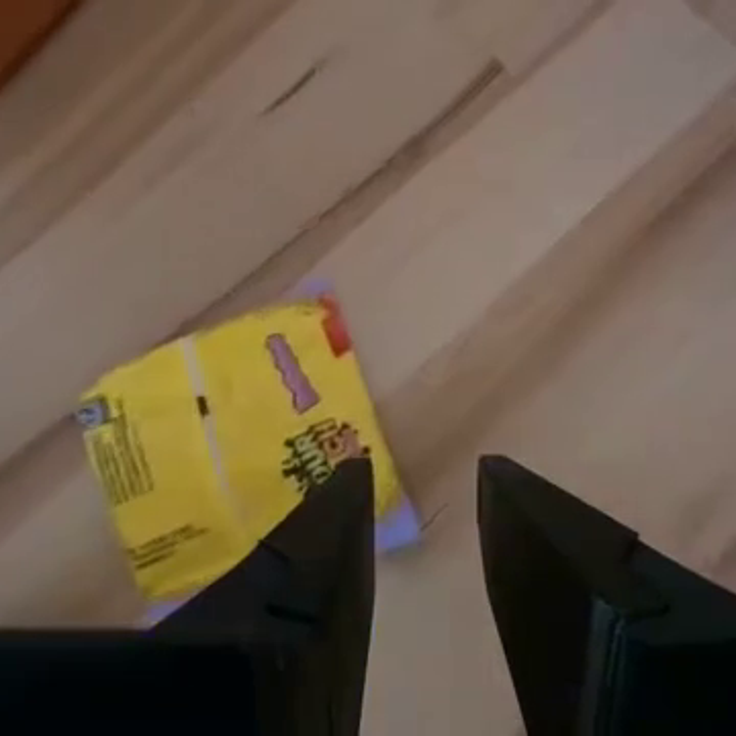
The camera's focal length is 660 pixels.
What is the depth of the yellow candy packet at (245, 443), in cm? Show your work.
Real size ≈ 8.2 cm
Edge pixels: (107, 495), (369, 397)
Size in the image = √((369 - 107)² + (495 - 397)²) = 280 px
Distance = focal length × real size / size in the image = 660 × 8.2 / 280 = 19.3 cm
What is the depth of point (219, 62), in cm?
21.0
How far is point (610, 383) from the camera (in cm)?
18.7
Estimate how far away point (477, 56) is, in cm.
20.0
